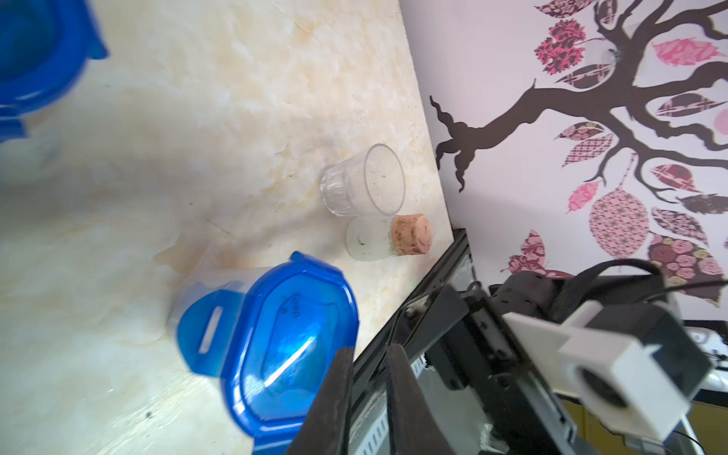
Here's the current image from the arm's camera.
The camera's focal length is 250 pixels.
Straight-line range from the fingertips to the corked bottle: 244 millimeters.
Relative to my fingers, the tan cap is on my right.
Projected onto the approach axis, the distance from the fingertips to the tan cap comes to 213 millimeters.
